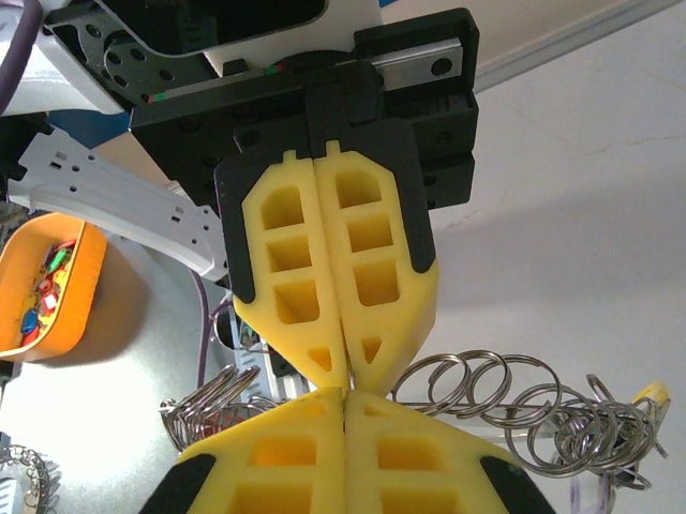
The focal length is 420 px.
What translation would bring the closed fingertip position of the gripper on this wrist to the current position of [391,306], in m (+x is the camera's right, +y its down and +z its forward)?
(0.010, -0.022, 0.003)

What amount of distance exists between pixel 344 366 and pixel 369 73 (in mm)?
75

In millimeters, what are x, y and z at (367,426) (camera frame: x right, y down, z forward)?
(5, 29, 72)

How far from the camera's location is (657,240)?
45.6cm

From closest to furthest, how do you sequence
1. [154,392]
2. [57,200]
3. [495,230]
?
[57,200], [495,230], [154,392]

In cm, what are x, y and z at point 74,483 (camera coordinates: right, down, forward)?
(-33.6, 28.6, 52.6)

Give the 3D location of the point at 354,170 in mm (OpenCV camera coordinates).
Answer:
(3, -21, 104)

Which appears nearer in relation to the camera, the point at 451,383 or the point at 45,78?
the point at 45,78

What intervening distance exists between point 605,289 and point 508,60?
1.396 ft

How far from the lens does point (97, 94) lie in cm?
21.7

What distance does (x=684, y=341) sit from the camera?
1.324ft

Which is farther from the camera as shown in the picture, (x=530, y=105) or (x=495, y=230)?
(x=530, y=105)

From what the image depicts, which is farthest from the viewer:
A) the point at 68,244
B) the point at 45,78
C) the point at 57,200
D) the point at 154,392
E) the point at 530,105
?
the point at 68,244

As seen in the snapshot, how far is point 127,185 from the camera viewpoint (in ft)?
1.25

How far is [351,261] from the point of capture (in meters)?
0.10

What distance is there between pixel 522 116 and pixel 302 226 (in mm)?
589

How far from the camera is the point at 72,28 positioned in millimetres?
185

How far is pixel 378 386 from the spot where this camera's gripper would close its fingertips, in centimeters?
0.9

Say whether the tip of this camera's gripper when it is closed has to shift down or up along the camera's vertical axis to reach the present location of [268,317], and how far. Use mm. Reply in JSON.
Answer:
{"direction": "up", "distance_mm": 19}

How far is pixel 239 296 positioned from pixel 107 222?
326 mm

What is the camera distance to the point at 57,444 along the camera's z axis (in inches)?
22.13

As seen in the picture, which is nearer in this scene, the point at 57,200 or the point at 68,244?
the point at 57,200

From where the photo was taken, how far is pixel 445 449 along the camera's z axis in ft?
0.22

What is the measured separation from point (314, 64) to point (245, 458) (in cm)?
10.2

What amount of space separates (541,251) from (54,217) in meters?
0.74

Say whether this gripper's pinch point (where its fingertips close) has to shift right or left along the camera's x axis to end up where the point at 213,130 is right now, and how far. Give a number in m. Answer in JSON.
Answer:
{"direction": "left", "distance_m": 0.037}

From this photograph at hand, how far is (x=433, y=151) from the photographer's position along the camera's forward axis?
0.461ft
